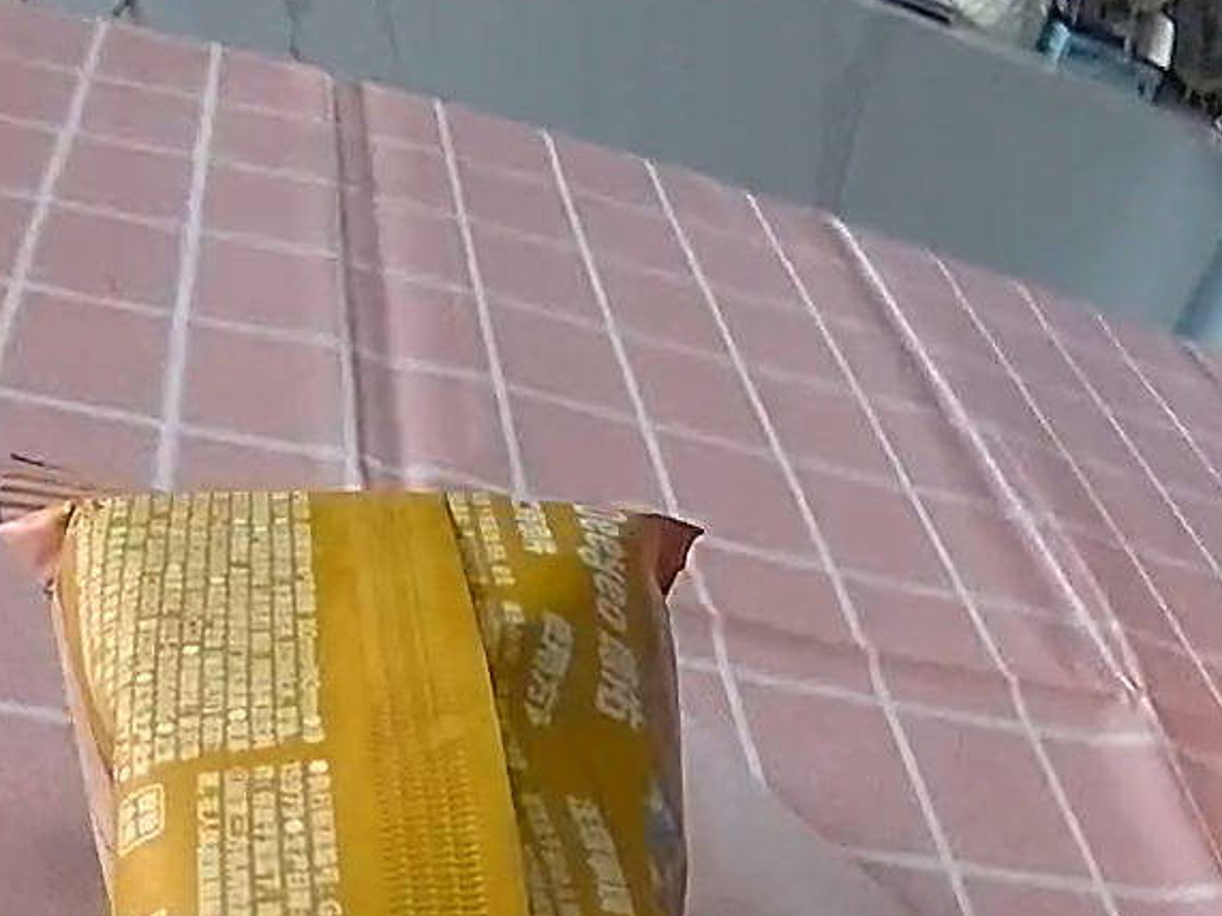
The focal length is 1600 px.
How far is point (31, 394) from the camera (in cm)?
32.2
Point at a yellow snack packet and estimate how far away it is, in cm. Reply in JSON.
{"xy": [375, 724], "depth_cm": 13.9}
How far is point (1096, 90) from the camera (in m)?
1.517
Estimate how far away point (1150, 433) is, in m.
0.501
